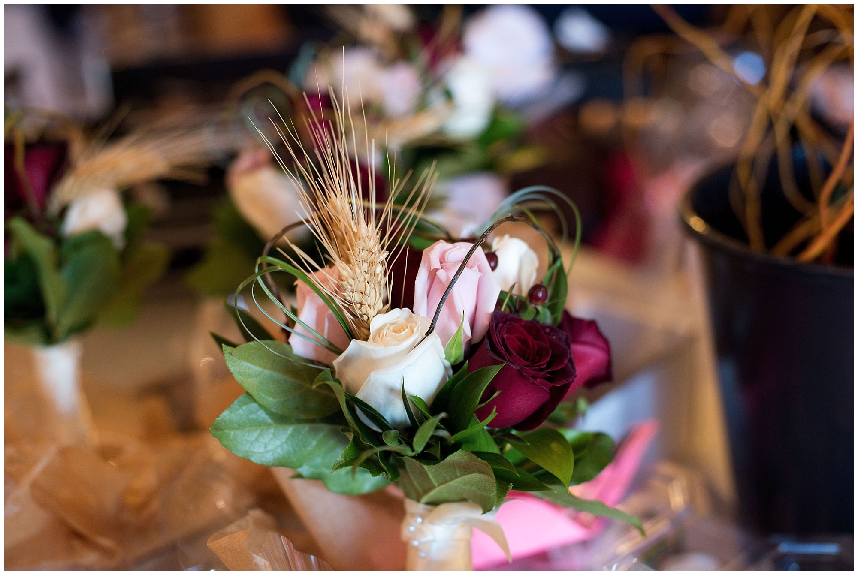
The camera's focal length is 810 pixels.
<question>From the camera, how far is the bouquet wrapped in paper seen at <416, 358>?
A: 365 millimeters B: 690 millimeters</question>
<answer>A</answer>
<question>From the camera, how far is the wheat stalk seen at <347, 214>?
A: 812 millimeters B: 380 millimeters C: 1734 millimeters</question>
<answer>B</answer>
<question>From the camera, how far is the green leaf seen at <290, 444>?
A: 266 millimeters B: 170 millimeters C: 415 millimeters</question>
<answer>C</answer>
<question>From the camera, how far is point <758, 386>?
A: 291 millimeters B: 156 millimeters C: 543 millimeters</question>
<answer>C</answer>
